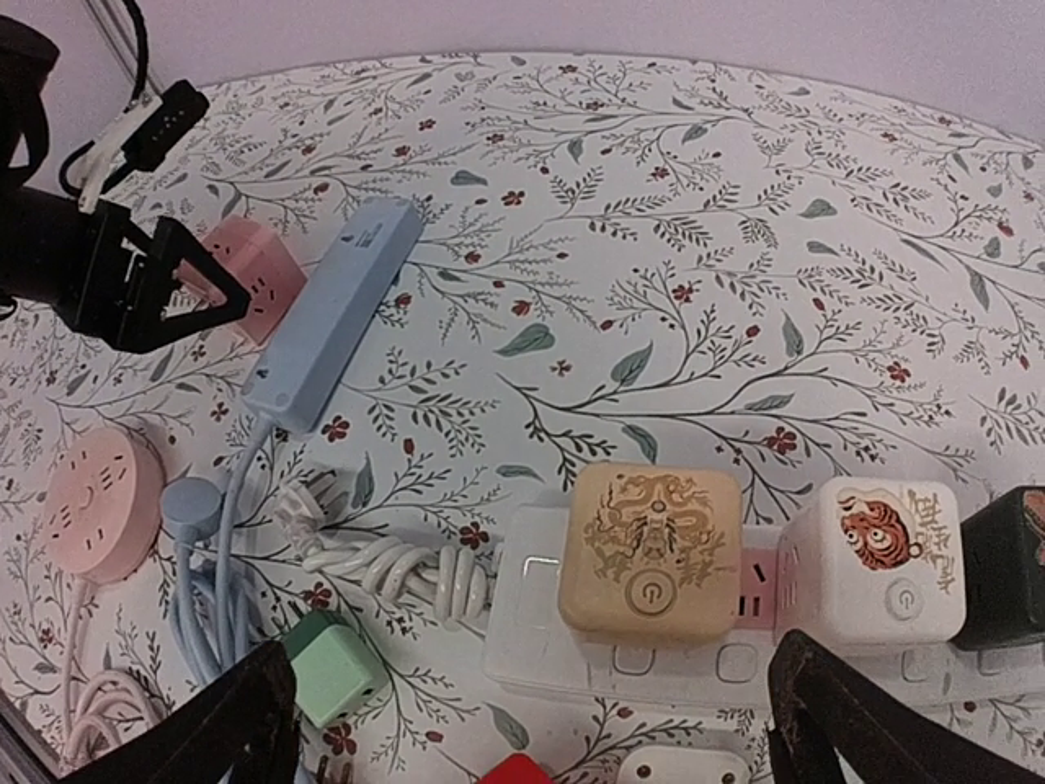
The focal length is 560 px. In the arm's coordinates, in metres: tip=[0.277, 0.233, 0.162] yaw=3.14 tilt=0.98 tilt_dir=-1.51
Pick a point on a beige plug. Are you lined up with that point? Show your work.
Beige plug: at (650, 559)
Spot straight below the gripper: (563, 684)
Gap right in the image ≈ 0.031 m
Gap up in the image ≈ 0.036 m
Image right, in the arm's axes = (cos(yaw), sin(yaw)) = (cos(3.14), sin(3.14)) = (-1.000, 0.002)
Image up, in the arm's axes = (-sin(yaw), cos(yaw)) = (-0.002, -1.000)
Move = gap right × image right + gap up × image up = 0.031 × (-1.000, 0.002) + 0.036 × (-0.002, -1.000) = (-0.031, -0.036) m
Target = tip + move = (0.277, 0.233) + (-0.031, -0.036) = (0.246, 0.197) m
Length of the move = √((-0.031)² + (-0.036)²) = 0.048 m
Lined up (within 0.02 m)? 0.048 ≥ 0.02, so no
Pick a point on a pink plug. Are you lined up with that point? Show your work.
Pink plug: at (245, 245)
Spot straight below the gripper: (563, 684)
Gap right in the image ≈ -0.184 m
Gap up in the image ≈ 0.241 m
Image right, in the arm's axes = (cos(yaw), sin(yaw)) = (cos(3.14), sin(3.14)) = (-1.000, 0.002)
Image up, in the arm's axes = (-sin(yaw), cos(yaw)) = (-0.002, -1.000)
Move = gap right × image right + gap up × image up = -0.184 × (-1.000, 0.002) + 0.241 × (-0.002, -1.000) = (0.184, -0.241) m
Target = tip + move = (0.277, 0.233) + (0.184, -0.241) = (0.461, -0.008) m
Length of the move = √(0.184² + (-0.241)²) = 0.303 m
Lined up (within 0.02 m)? 0.303 ≥ 0.02, so no
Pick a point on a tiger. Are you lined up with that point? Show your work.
Tiger: at (872, 526)
Spot straight below the gripper: (563, 684)
Gap right in the image ≈ 0.107 m
Gap up in the image ≈ 0.037 m
Image right, in the arm's axes = (cos(yaw), sin(yaw)) = (cos(3.14), sin(3.14)) = (-1.000, 0.002)
Image up, in the arm's axes = (-sin(yaw), cos(yaw)) = (-0.002, -1.000)
Move = gap right × image right + gap up × image up = 0.107 × (-1.000, 0.002) + 0.037 × (-0.002, -1.000) = (-0.107, -0.037) m
Target = tip + move = (0.277, 0.233) + (-0.107, -0.037) = (0.170, 0.196) m
Length of the move = √((-0.107)² + (-0.037)²) = 0.113 m
Lined up (within 0.02 m)? 0.113 ≥ 0.02, so no
